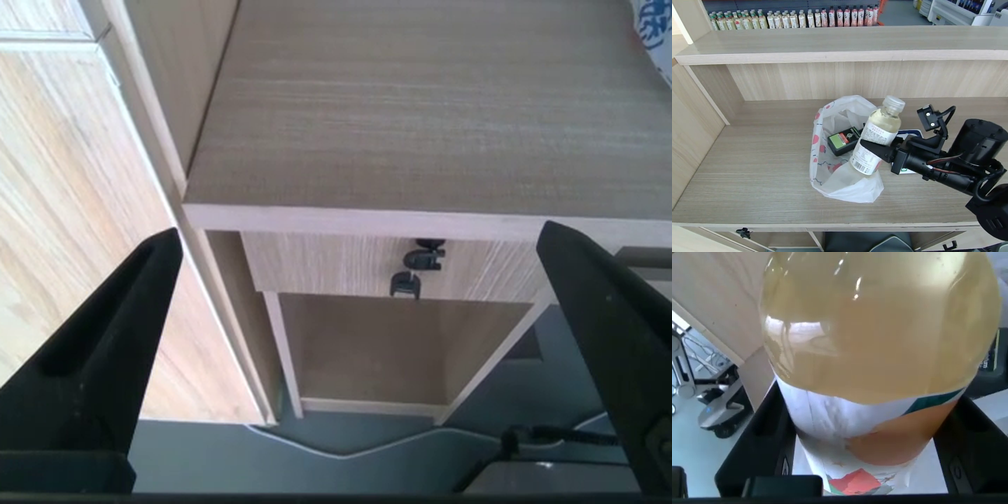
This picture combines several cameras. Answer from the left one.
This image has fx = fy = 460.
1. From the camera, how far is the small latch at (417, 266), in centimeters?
32.1cm
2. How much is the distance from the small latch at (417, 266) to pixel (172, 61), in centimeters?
20.0cm
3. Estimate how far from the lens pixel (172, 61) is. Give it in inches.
10.3in
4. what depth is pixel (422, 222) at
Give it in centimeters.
29.4cm
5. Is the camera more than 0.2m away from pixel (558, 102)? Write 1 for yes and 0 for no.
1
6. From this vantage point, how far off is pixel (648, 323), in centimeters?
9.3cm
